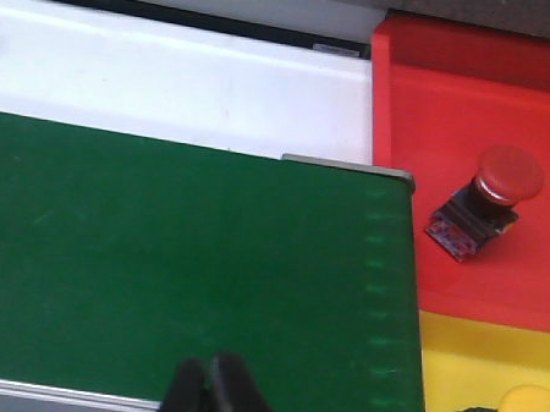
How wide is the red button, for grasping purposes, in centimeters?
3.6 centimeters

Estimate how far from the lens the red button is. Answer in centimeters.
34.7 centimeters

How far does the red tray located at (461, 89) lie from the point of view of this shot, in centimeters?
48.7 centimeters

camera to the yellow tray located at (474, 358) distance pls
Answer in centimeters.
36.8 centimeters

